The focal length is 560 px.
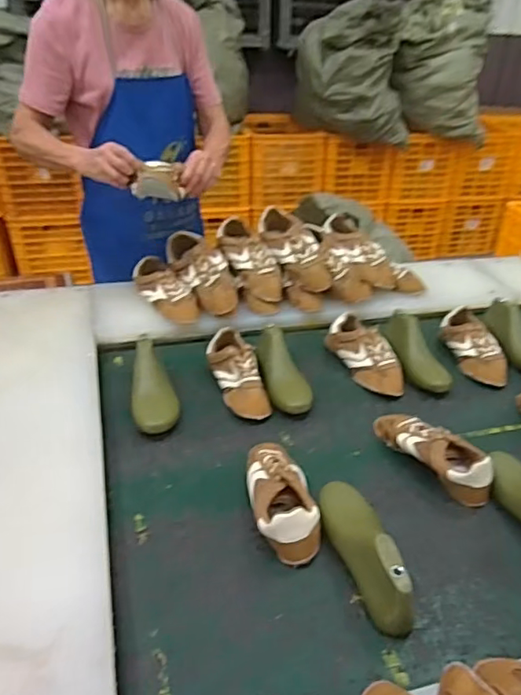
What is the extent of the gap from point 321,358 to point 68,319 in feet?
1.755

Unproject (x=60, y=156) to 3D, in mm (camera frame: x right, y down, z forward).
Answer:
(-428, -399, 1320)

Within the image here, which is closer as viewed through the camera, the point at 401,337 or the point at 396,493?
the point at 396,493

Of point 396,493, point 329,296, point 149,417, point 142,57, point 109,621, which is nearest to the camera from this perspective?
point 109,621

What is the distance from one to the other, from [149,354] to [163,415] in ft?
0.424

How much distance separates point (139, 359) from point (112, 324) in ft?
0.662

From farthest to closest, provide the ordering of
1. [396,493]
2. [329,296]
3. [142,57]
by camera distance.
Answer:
[142,57] > [329,296] > [396,493]

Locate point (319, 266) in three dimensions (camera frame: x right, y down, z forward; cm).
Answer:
(13.7, -17.2, 129.0)

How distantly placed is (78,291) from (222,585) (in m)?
0.853

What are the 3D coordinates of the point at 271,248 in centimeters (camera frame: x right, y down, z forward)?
(3.0, -21.3, 131.1)

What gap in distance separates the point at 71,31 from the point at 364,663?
4.441 feet

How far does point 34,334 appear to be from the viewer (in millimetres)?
1163

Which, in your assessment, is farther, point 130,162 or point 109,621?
point 130,162

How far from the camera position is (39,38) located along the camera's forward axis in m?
1.332

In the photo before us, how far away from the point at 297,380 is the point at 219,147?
0.737 metres

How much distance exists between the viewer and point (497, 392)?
1083 mm

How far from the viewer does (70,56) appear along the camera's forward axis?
1.340 meters

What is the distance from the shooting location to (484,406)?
3.414 feet

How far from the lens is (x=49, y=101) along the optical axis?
1.376m

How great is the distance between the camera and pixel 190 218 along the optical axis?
1613 mm

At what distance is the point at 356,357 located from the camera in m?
1.131

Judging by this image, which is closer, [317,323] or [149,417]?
[149,417]

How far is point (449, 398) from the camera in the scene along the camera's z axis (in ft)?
3.479
